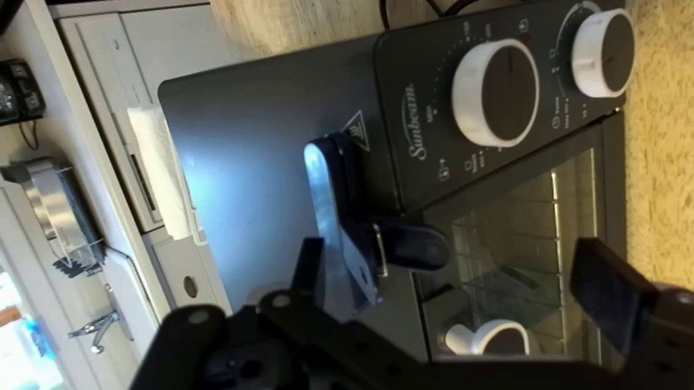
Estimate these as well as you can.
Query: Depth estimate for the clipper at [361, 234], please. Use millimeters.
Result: 171
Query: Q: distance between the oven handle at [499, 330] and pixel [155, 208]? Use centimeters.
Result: 131
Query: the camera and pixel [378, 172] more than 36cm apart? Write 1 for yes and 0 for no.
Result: 0
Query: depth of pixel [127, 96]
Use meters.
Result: 1.26
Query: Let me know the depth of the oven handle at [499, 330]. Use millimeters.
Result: 165
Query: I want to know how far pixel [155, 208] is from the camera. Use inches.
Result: 52
